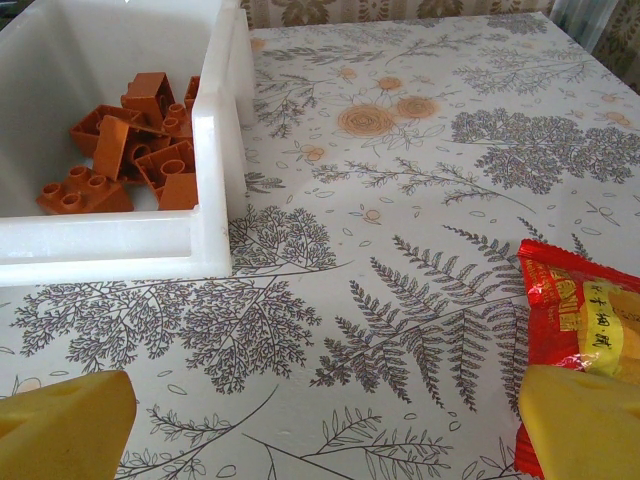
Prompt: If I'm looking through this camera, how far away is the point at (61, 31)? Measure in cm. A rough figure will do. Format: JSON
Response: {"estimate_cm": 23}

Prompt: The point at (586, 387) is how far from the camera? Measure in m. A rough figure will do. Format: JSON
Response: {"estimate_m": 0.08}

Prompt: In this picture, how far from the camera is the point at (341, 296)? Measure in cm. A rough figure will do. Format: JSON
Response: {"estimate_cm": 19}

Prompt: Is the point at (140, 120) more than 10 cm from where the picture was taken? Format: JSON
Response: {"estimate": true}

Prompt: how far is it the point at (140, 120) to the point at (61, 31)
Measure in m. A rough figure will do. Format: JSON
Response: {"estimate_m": 0.07}

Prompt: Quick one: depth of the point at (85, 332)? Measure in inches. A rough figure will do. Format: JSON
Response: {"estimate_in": 7}

